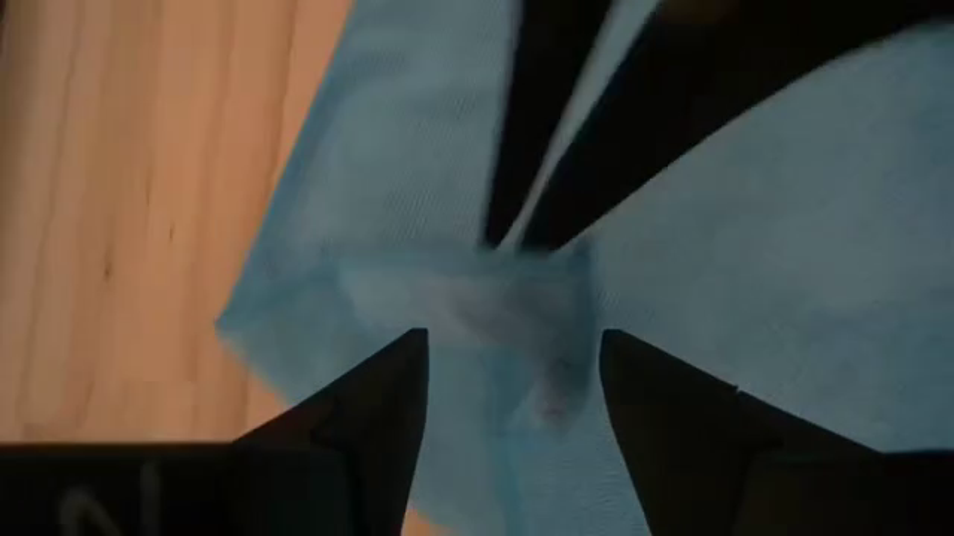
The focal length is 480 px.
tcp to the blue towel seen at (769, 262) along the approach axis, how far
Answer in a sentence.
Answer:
Only counting the approach direction, the blue towel seen at (769, 262) is forward of the fingertip plane by 3 in.
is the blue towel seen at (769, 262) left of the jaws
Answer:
No.
